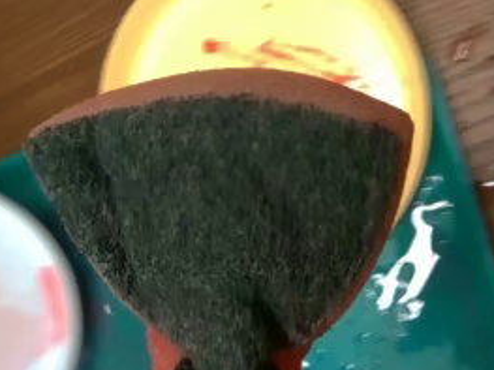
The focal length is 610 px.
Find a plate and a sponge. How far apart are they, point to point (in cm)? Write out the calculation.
Plate: pixel (262, 2), depth ~ 33.4 cm
Sponge: pixel (220, 173), depth ~ 8.5 cm
Gap across the image ~ 9.5 cm
Depth gap = 33.4 - 8.5 = 24.9 cm
Distance = sqrt(gap across the image**2 + depth gap**2) = sqrt(9.5**2 + 24.9**2) = 26.7 cm
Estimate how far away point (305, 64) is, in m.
0.334
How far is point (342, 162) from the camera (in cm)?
8.5
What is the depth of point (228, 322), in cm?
8.5
